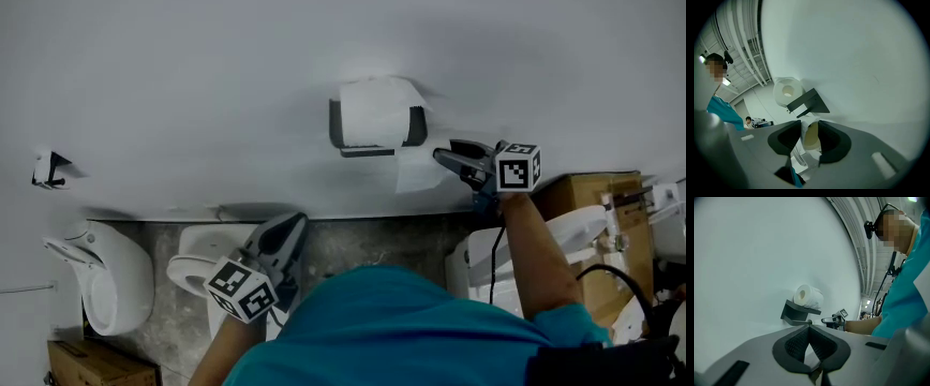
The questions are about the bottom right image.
1. Quick one: depth of the holder at <795, 312>? I need it in cm.
32.3 cm
2. camera to the point at <823, 271> longer than camera to the point at <751, 282>?
yes
3. Could you estimate how much farther the point at <789, 287> is from the camera than the point at <819, 328>? I need it in cm.
20.7 cm
4. What's the camera's distance to the roll at <806, 297>? I need it in cm.
24.3 cm
5. From the camera, how far is the point at <825, 292>? I need it in cm.
50.1 cm
6. Give me the depth of the point at <775, 315>. I need it in cm.
24.9 cm
7. Distance of the point at <818, 252> from the lens? I need it in cm.
40.8 cm
8. Can you estimate how far the roll at <806, 297> is from the holder at <795, 312>? I need it in cm.
13.8 cm
